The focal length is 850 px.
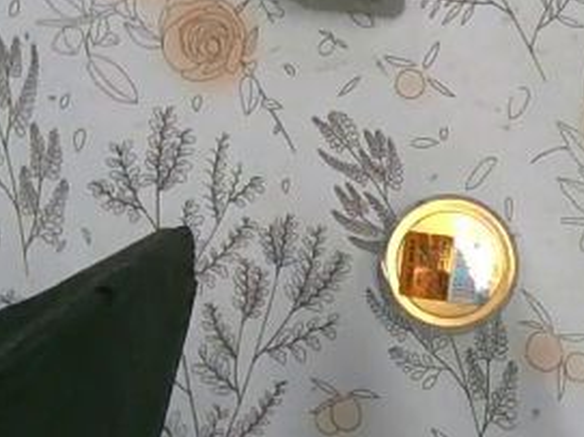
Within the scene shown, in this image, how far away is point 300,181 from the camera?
258mm

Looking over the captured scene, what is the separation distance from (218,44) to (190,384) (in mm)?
102

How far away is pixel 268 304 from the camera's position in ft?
0.839

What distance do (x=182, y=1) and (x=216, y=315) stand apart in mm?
97

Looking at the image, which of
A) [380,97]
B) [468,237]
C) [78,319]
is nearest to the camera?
[78,319]

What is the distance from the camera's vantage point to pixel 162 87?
0.874 ft

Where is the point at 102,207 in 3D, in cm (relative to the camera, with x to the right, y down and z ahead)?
(-5.5, -0.4, 26.5)

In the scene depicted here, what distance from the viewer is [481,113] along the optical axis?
25.2cm

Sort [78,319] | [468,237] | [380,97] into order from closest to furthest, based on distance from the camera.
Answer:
[78,319] → [468,237] → [380,97]

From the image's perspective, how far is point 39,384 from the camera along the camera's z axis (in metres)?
0.101

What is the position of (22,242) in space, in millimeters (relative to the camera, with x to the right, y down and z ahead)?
(-78, 6, 268)

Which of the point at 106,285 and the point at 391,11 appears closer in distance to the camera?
the point at 106,285

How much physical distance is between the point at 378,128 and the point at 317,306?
0.184ft

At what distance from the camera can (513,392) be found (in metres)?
0.243

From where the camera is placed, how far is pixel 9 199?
27.0cm

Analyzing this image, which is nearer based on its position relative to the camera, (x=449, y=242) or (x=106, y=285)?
(x=106, y=285)

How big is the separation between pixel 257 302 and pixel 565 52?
0.393 feet

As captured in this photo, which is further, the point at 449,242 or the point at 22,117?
the point at 22,117

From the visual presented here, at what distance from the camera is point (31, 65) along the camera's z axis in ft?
0.895

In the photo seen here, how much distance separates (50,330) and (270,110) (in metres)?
0.164

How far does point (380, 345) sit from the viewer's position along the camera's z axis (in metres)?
0.250

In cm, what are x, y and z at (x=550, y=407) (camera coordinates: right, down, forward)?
(7.4, 5.5, 24.1)

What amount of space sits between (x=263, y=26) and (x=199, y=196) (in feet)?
0.183
